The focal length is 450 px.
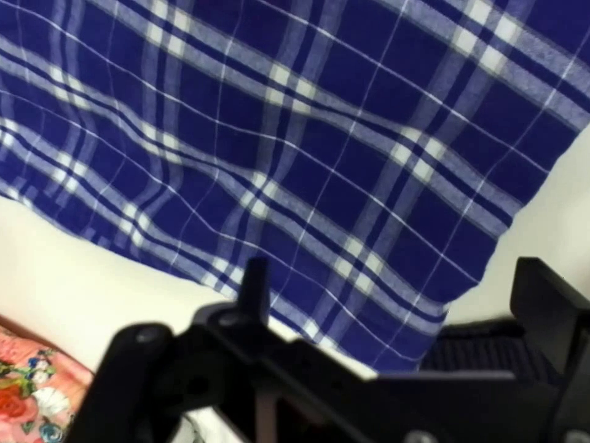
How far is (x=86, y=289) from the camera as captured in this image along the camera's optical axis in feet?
1.332

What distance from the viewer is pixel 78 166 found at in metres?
0.323

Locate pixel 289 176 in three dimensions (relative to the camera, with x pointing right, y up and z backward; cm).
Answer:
(-0.3, 2.6, -25.5)

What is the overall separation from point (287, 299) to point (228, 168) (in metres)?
0.088

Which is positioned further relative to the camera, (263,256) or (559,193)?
(263,256)

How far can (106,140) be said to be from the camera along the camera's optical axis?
0.309m

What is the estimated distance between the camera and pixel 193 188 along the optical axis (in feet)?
0.932

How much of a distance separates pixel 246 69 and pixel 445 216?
0.413 ft

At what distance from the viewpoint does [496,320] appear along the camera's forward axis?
0.881 ft

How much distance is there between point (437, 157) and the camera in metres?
0.227

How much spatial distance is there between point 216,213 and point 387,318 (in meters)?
0.118

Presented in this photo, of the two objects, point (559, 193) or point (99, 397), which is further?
point (559, 193)

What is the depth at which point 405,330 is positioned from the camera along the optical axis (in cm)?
24.8

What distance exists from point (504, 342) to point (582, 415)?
20.3 cm

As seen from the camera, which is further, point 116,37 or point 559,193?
point 116,37

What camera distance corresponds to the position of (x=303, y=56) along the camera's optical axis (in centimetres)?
21.7

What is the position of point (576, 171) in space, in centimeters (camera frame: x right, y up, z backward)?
(14.1, 2.5, -22.3)

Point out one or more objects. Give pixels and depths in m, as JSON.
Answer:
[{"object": "checked garment", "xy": [314, 154], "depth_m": 0.250}]
